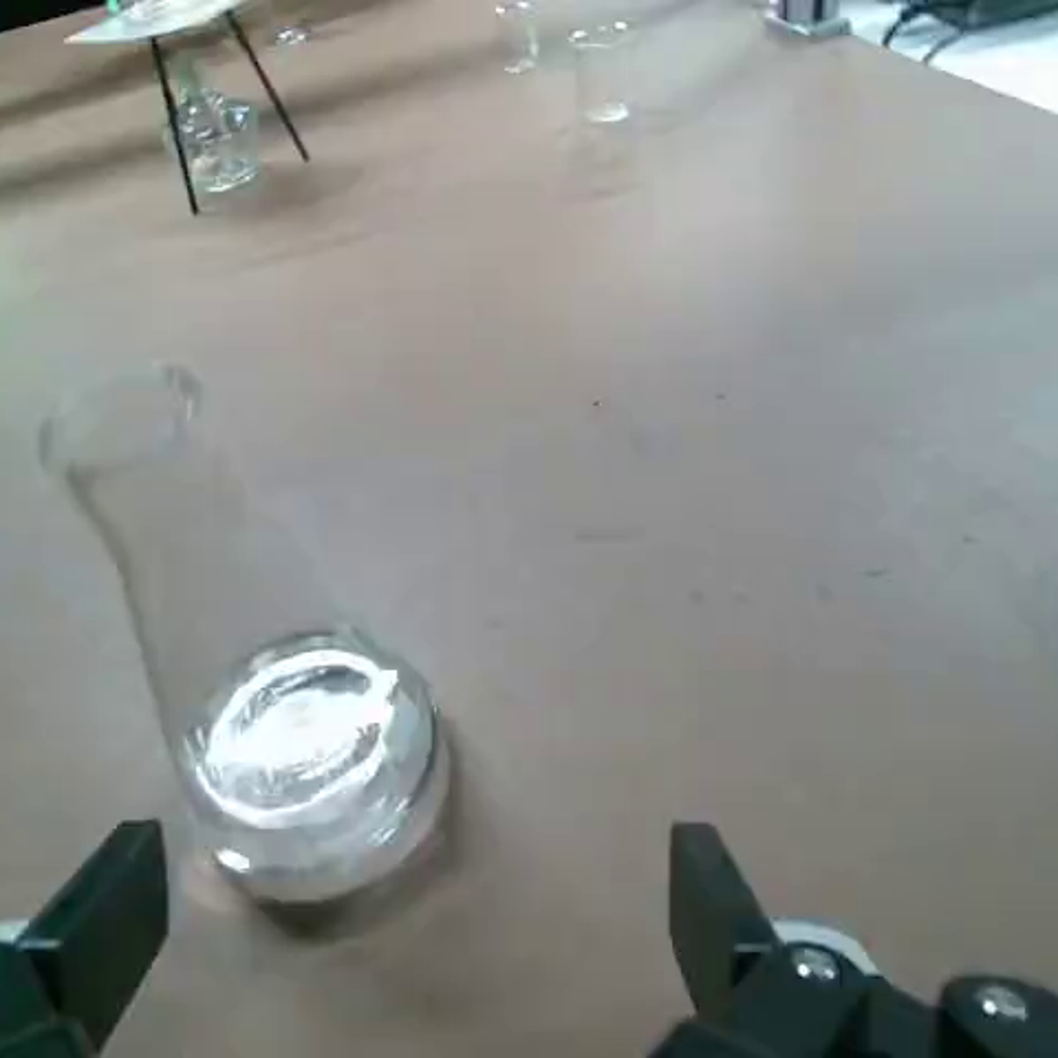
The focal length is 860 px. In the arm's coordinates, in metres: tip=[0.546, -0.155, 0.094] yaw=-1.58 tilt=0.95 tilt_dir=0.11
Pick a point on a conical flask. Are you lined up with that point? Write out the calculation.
Conical flask: at (261, 664)
Where the gripper would land if lowered vertically: (505, 1009)
Gap right in the picture ≈ -0.073 m
Gap up in the picture ≈ 0.100 m
Picture right, in the arm's axes = (cos(yaw), sin(yaw)) = (cos(-1.58), sin(-1.58)) = (-0.009, -1.000)
Picture up, in the arm's axes = (-sin(yaw), cos(yaw)) = (1.000, -0.009)
Move = gap right · picture right + gap up · picture up = -0.073 · (-0.009, -1.000) + 0.100 · (1.000, -0.009) = (0.101, 0.072) m
New position = tip + move = (0.546, -0.155) + (0.101, 0.072) = (0.647, -0.083) m
Distance to move = √(0.101² + 0.072²) = 0.124 m
Lined up (within 0.02 m)? 0.124 ≥ 0.02, so no
